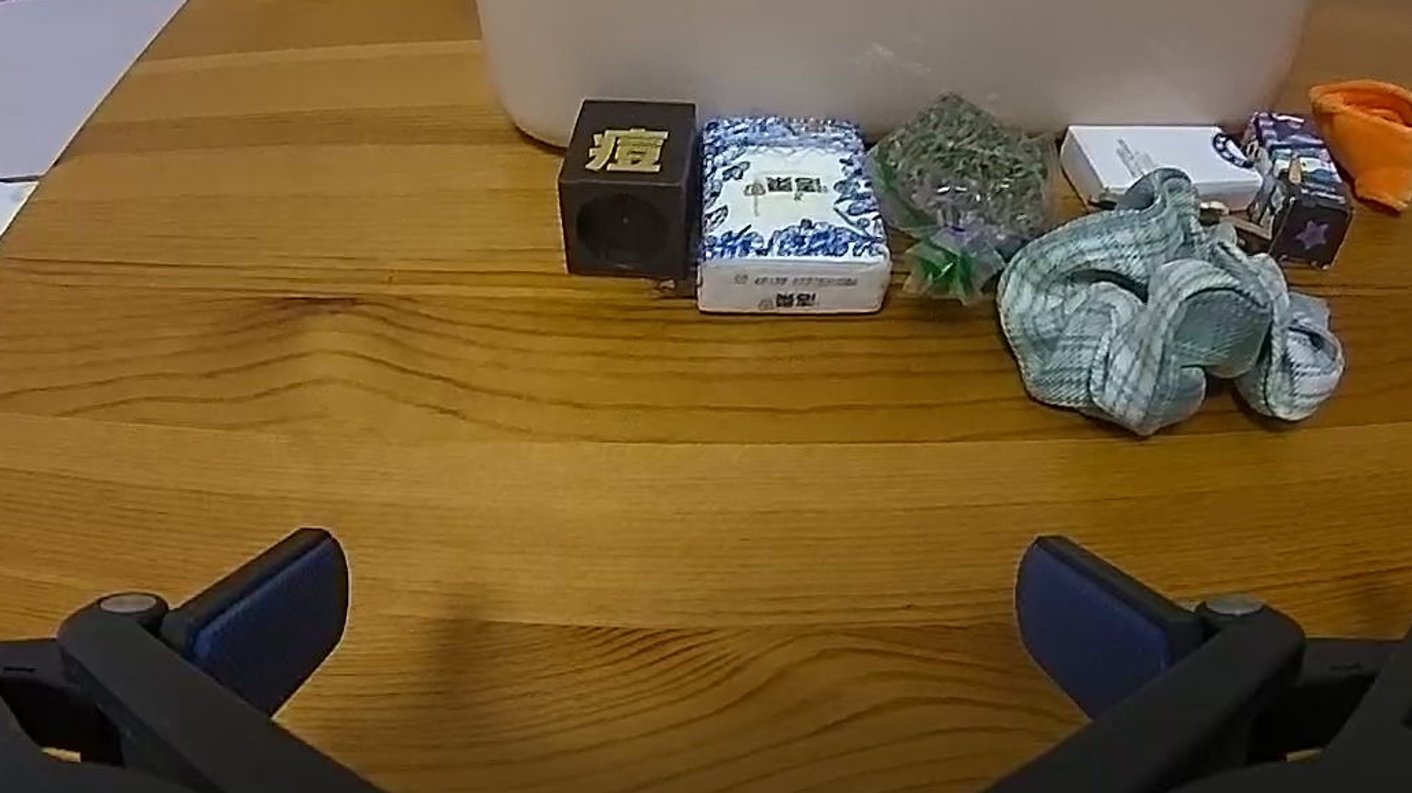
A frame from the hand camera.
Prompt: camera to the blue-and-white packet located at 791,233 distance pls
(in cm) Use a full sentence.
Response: The camera sees the blue-and-white packet located at 791,233 at a depth of 25.6 cm.

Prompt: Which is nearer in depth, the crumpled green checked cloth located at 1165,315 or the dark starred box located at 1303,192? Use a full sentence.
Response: Looking at the crumpled green checked cloth located at 1165,315 and the dark starred box located at 1303,192, what sits nearer the lens is the crumpled green checked cloth.

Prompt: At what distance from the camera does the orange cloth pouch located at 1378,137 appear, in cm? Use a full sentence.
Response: The camera sees the orange cloth pouch located at 1378,137 at a depth of 29.1 cm.

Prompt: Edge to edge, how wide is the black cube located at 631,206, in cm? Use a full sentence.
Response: The true width of the black cube located at 631,206 is 3.6 cm.

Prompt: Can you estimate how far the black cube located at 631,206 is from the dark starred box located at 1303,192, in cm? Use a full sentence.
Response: distance from the dark starred box located at 1303,192 to the black cube located at 631,206 is roughly 20.1 cm

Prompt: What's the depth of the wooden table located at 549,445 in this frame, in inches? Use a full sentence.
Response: Measured from the camera, the wooden table located at 549,445 is 9.3 in away.

